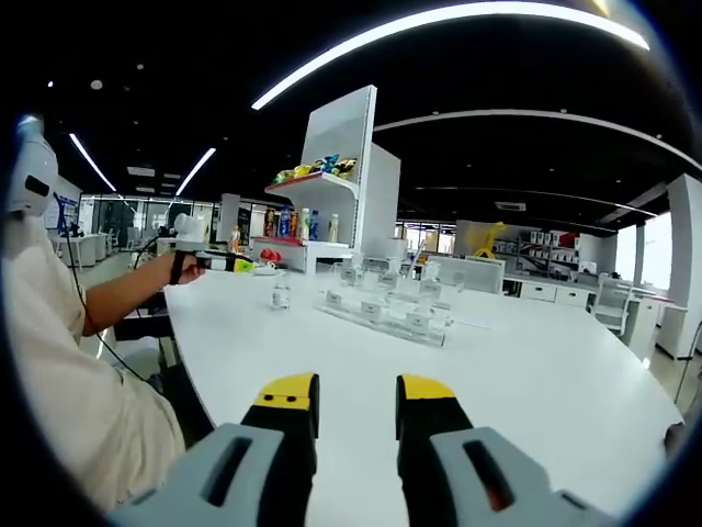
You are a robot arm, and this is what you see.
By my estimate, pixel 336,316 is 21.5 in from the camera.
In camera coordinates, pixel 491,413 has a depth of 7.9 in.
Comparing how far pixel 202,309 and pixel 468,239 are from the camera, the farther is pixel 468,239.
Between pixel 332,387 and pixel 369,346, the lens is nearest to pixel 332,387.
The 3D distance between pixel 332,387 and pixel 491,413 comes to 8.0 in.
